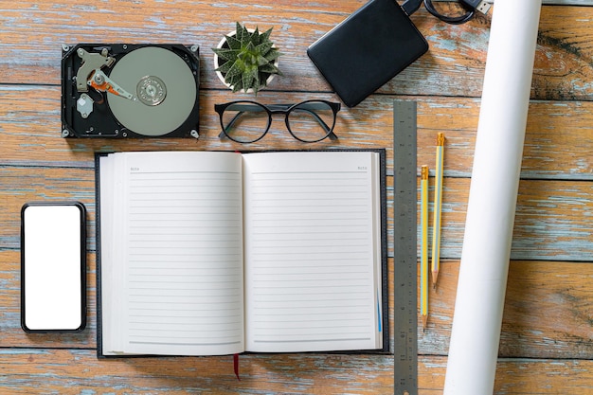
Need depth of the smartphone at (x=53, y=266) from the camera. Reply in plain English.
36.9 in, roughly.
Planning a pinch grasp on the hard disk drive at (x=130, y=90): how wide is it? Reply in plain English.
My estimate is 3.9 in.
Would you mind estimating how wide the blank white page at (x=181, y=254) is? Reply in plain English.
roughly 5.3 in
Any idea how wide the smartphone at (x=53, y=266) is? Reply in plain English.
Roughly 2.7 in.
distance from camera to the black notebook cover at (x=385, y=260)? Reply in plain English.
Approximately 37.5 in.
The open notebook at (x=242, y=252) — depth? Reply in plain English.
36.8 in.
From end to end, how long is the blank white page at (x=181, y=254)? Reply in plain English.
8.4 in.
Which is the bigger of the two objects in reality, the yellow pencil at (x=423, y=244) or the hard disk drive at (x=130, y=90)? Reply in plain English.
The yellow pencil, I'd say.
